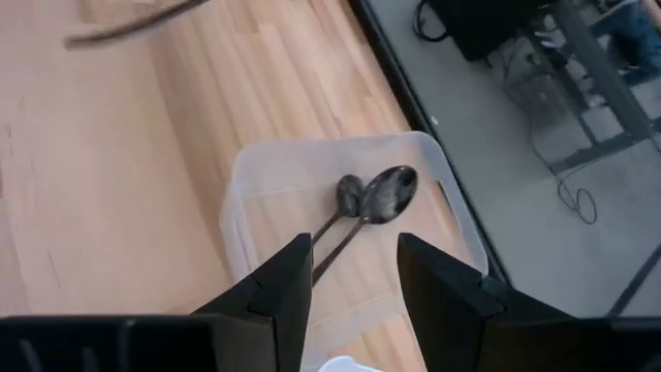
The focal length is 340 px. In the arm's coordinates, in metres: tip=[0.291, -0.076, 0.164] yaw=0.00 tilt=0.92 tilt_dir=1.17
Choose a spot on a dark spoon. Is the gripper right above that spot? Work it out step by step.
Dark spoon: pixel (390, 189)
Spot straight below the gripper: (233, 305)
Gap right in the picture ≈ 0.128 m
Gap up in the picture ≈ 0.109 m
Picture right, in the arm's axes = (cos(yaw), sin(yaw)) = (cos(0.00), sin(0.00)) = (1.000, 0.000)
Picture up, in the arm's axes = (-sin(yaw), cos(yaw)) = (0.000, 1.000)
Move = gap right × picture right + gap up × picture up = 0.128 × (1.000, 0.000) + 0.109 × (0.000, 1.000) = (0.128, 0.109) m
New position = tip + move = (0.291, -0.076) + (0.128, 0.109) = (0.419, 0.033) m
Distance to move = √(0.128² + 0.109²) = 0.168 m
Lined up (within 0.02 m)? 0.168 ≥ 0.02, so no
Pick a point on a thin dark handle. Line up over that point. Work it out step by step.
Thin dark handle: pixel (324, 265)
Spot straight below the gripper: (233, 305)
Gap right in the picture ≈ 0.077 m
Gap up in the picture ≈ 0.039 m
Picture right, in the arm's axes = (cos(yaw), sin(yaw)) = (cos(0.00), sin(0.00)) = (1.000, 0.000)
Picture up, in the arm's axes = (-sin(yaw), cos(yaw)) = (0.000, 1.000)
Move = gap right × picture right + gap up × picture up = 0.077 × (1.000, 0.000) + 0.039 × (0.000, 1.000) = (0.077, 0.039) m
New position = tip + move = (0.291, -0.076) + (0.077, 0.039) = (0.368, -0.037) m
Distance to move = √(0.077² + 0.039²) = 0.086 m
Lined up already (within 0.02 m)? 0.086 ≥ 0.02, so no
